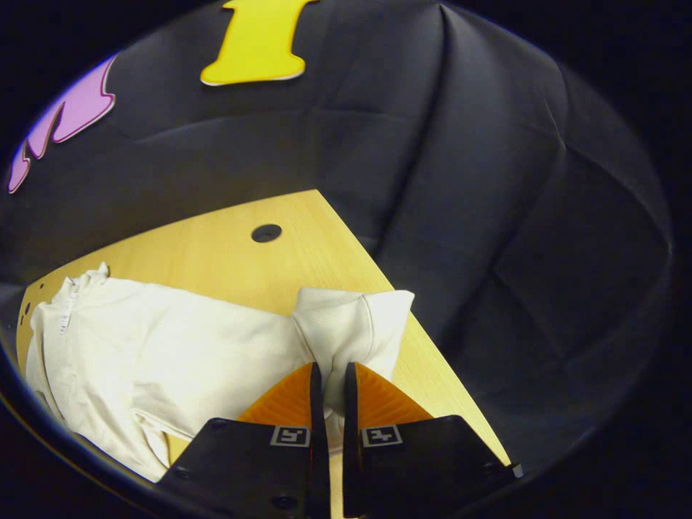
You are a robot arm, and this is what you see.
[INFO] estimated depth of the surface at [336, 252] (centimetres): 33.3
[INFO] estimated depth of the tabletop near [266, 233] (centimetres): 36.6
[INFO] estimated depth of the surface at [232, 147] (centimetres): 33.1
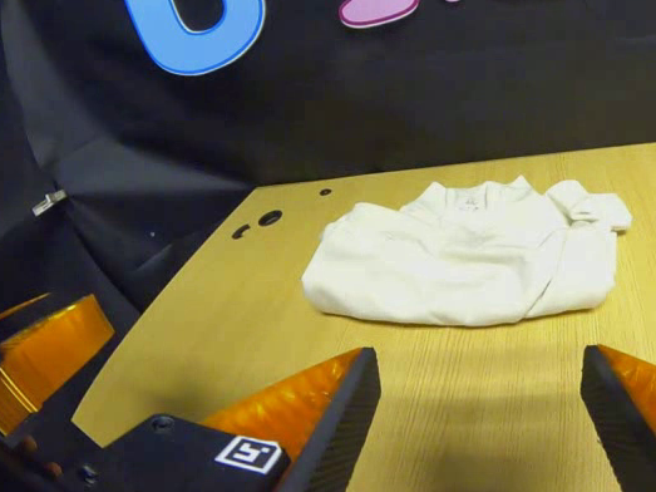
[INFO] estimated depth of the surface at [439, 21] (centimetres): 48.0
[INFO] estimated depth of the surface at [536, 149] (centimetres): 61.8
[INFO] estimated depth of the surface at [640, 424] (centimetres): 7.7
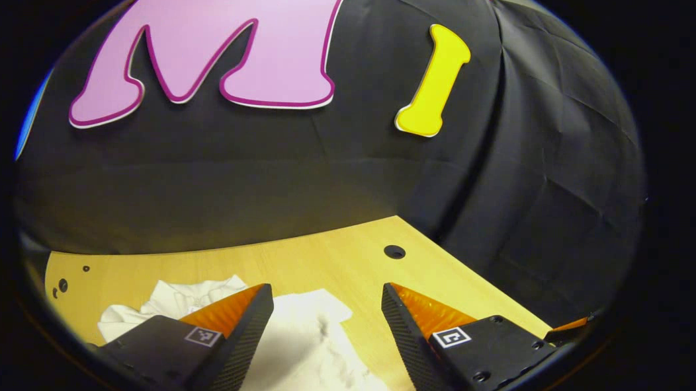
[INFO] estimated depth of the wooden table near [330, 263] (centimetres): 40.8
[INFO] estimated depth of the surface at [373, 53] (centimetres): 23.2
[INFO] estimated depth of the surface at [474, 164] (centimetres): 61.7
